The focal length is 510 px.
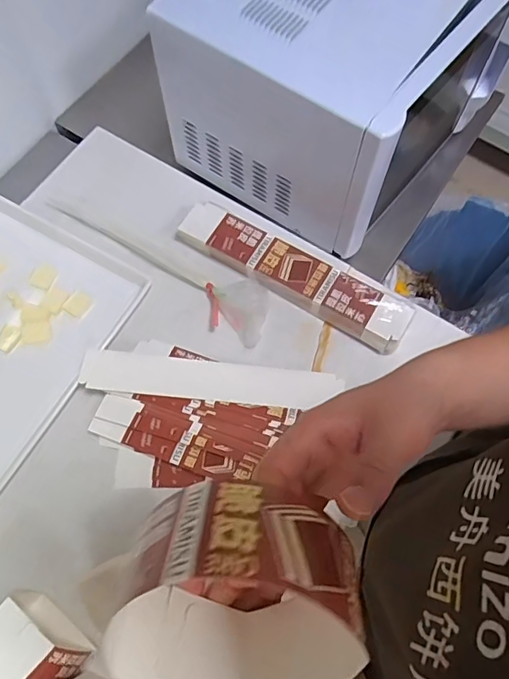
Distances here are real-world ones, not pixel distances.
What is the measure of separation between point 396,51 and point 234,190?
0.282m

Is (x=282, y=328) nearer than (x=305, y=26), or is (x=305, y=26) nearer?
(x=305, y=26)

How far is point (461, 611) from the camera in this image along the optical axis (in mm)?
306

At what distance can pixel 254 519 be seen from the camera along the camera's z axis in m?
0.217

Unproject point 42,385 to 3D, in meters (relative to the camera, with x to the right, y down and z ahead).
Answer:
(-0.283, 0.065, 0.688)

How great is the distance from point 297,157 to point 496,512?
49.3 cm

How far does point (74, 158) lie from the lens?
2.868 ft

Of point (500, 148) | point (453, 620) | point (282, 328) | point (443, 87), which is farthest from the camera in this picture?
point (500, 148)

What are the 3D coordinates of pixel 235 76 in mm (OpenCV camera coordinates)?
(-20, -301, 609)

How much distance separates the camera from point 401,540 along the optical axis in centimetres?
40.8

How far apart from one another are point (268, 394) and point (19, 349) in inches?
13.25

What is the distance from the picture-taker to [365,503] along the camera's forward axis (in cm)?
23.8

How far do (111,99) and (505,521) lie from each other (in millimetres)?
843

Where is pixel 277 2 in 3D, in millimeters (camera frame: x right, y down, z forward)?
(28, -389, 614)

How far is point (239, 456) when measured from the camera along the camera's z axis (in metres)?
0.617

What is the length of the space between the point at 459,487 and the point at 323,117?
0.422 m

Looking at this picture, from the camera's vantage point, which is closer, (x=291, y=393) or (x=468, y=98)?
(x=291, y=393)

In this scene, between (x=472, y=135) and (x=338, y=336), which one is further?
(x=472, y=135)

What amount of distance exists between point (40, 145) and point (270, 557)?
2.824ft

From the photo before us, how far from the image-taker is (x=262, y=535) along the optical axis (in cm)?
20.8

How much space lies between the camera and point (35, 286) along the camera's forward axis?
2.419 feet

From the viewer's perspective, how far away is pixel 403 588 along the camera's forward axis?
36.4 centimetres

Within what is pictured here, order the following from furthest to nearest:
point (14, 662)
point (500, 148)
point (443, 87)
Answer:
1. point (500, 148)
2. point (443, 87)
3. point (14, 662)
